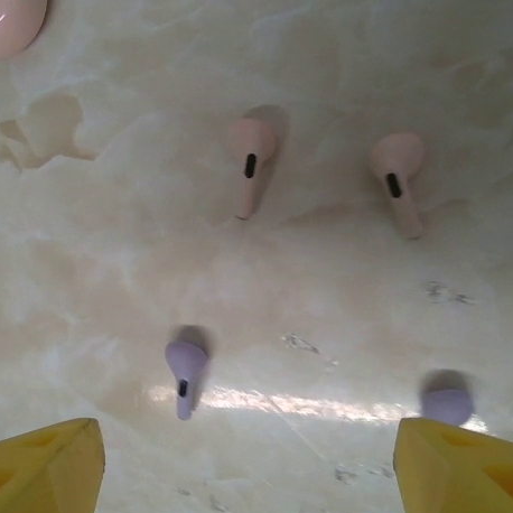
[request] Taking the pale pink earbud at 399,154 as the fixed target, in which direction, right or left, must the lilac earbud at 187,361 travel within the frame?
[reply] Right
[request] To get the pale pink earbud at 399,154 onto the lilac earbud at 187,361, is the required image direction down or up?
[reply] Down
